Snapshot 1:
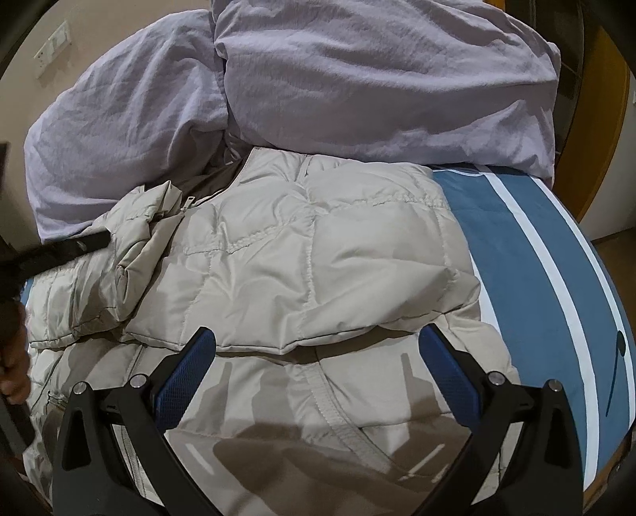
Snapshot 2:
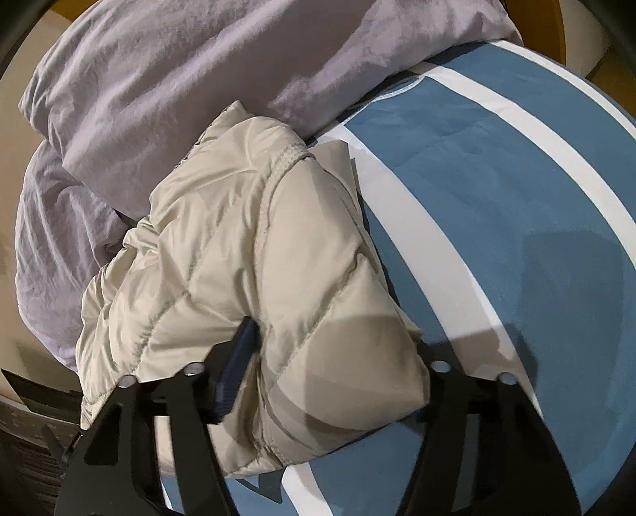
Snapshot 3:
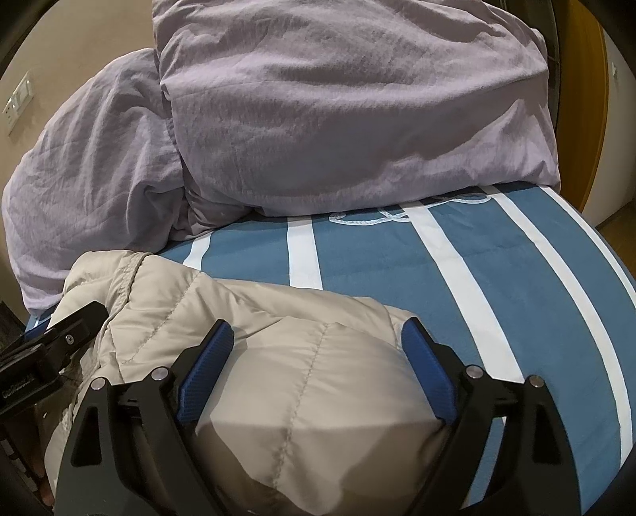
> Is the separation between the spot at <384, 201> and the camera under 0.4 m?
yes
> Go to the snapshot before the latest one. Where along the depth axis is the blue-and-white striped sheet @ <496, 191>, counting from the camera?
about 0.112 m
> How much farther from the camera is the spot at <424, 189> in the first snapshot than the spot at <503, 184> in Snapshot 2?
0.072 m
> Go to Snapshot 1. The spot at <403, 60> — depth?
about 0.207 m
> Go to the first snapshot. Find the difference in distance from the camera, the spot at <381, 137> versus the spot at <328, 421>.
about 0.173 m
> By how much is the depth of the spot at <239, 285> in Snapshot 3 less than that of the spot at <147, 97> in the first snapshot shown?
0.090 m
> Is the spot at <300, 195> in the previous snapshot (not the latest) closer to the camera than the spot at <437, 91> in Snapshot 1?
yes
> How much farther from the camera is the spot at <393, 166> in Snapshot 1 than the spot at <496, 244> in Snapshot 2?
0.108 m
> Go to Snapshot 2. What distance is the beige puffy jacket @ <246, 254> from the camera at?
about 0.110 m
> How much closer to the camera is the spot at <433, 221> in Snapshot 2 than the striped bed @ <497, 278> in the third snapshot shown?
0.043 m
